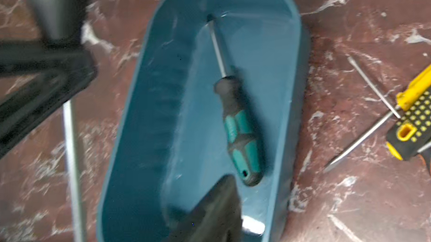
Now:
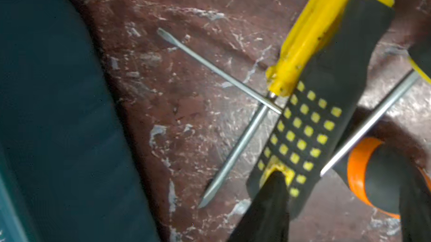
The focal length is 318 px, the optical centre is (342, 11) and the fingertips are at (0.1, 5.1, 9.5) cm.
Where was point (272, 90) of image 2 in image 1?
[399, 103]
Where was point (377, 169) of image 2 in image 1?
out of view
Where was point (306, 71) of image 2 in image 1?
[428, 88]
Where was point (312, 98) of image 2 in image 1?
out of view
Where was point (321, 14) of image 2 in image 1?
out of view
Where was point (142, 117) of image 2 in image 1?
[311, 104]
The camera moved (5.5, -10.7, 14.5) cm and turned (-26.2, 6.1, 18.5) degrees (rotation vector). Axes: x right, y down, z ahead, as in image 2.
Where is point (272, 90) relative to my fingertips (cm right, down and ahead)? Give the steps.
Match in image 1: (399, 103)
Lens distortion: small
With the camera's turn undone = (399, 103) rotated by (26.2, -6.1, -18.5) degrees = (366, -60)
Parallax in y = -60 − 90 = -150 px
Pixels from centre = -60 − 11 = -71 px
Depth = (focal length × move down − pixels from centre × move ahead) / parallax = (318 × (-10.7) − (-71) × 14.5) / (-150) = (-3402.6 − (-1029.5)) / (-150) = -2373.1 / (-150) = 15.8 cm
Right of the camera ≈ -3.5 cm
Down from the camera ≈ 3.7 cm
Offset = (right, down, depth) − fingertips = (-3.5, 3.7, 15.8) − (0.1, 5.1, 9.5) = (-3.6, -1.4, 6.3) cm
Would closing now pinch that exact spot? no
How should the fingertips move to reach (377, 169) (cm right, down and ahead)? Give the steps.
Match in image 1: out of view, so can't triangulate
Depth by eye ≈ 13.9 cm
Right of the camera ≈ 1.5 cm
Down from the camera ≈ 6.5 cm
Offset = (right, down, depth) − fingertips = (1.5, 6.5, 13.9) − (0.1, 5.1, 9.5) = (1.4, 1.4, 4.4) cm
Would closing now pinch that exact spot? no
